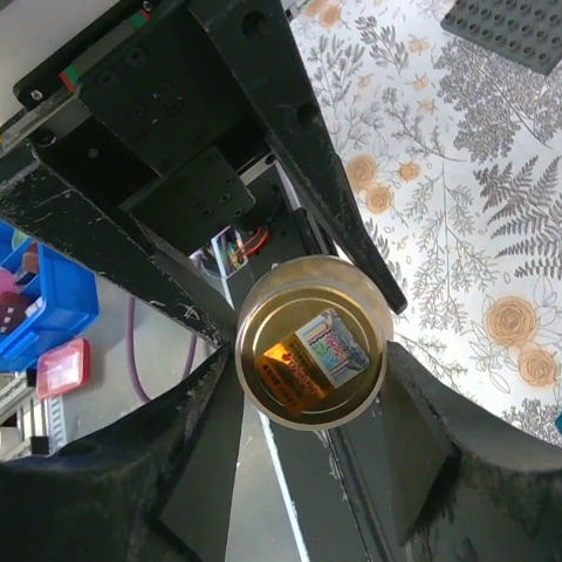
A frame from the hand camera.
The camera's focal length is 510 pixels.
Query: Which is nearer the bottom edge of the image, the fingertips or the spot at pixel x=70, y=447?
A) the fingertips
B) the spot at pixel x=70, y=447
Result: B
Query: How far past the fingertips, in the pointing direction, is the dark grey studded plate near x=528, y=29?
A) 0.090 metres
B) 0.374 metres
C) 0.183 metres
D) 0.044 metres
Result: B
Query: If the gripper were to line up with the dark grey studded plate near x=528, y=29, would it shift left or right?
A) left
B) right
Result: B
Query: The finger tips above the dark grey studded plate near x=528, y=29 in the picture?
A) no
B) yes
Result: A
